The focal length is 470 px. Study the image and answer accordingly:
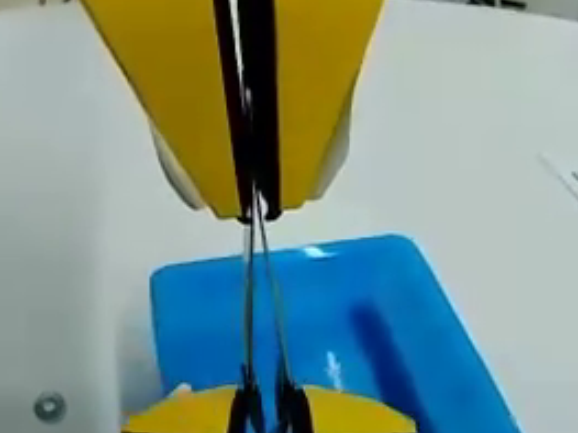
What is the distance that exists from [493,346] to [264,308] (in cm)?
13.0

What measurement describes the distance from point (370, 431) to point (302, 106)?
6.4 centimetres

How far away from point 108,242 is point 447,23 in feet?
1.961

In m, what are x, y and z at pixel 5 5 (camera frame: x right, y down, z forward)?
(-2.031, -1.473, 2.622)

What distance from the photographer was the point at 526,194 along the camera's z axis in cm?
33.9

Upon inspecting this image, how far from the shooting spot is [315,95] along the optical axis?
0.212 feet

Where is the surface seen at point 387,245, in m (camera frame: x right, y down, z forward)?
(0.046, 0.014, 0.213)

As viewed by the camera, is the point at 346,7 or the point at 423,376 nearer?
the point at 346,7

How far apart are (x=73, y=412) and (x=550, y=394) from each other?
241 millimetres

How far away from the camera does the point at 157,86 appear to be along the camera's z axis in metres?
0.059

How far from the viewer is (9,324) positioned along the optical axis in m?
0.211

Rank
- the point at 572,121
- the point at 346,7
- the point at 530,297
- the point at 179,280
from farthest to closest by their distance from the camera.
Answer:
the point at 572,121, the point at 530,297, the point at 179,280, the point at 346,7

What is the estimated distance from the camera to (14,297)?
223mm

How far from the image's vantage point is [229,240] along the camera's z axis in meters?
0.276

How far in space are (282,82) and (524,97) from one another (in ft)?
1.650

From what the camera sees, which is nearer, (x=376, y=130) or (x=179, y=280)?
(x=179, y=280)

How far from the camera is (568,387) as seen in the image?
214 mm

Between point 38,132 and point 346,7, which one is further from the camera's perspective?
point 38,132

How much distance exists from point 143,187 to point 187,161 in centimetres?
25.2

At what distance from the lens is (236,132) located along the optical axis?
66 mm

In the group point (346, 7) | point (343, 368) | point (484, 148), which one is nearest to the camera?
point (346, 7)

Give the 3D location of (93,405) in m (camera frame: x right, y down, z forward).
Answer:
(-0.089, 0.089, 0.188)

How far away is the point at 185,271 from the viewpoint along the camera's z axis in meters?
0.188
